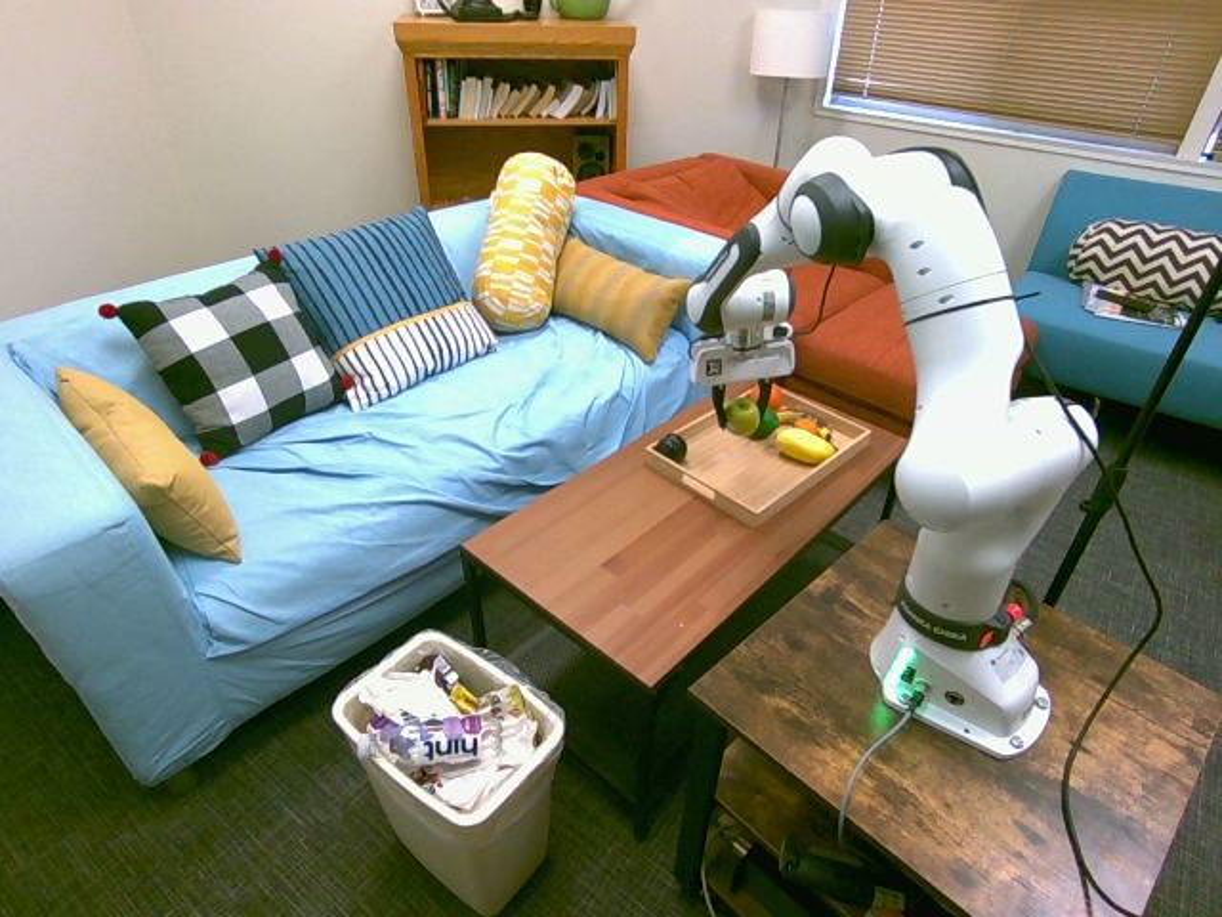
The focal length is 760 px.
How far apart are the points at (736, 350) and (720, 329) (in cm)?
14.8
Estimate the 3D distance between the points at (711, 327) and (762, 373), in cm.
22.8
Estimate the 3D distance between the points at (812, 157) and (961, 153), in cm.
17.4
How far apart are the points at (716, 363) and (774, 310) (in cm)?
18.1
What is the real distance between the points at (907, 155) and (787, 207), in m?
0.19
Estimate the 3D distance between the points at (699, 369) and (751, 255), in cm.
33.5
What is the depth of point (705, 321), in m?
1.24
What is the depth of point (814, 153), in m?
0.96
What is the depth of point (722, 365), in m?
1.40
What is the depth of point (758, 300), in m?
1.24
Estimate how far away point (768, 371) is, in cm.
142.9
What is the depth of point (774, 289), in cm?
124.0
